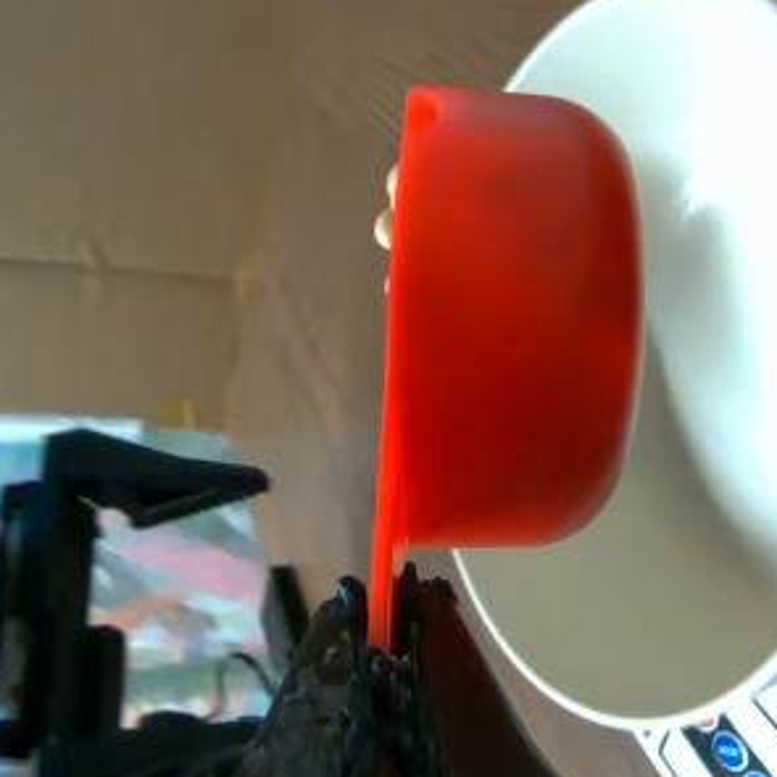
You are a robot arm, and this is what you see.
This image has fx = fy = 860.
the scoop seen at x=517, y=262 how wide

I'd estimate 29 mm.

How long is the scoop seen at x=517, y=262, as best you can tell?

55 mm, roughly.

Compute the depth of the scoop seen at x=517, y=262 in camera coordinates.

I'd estimate 93 mm.

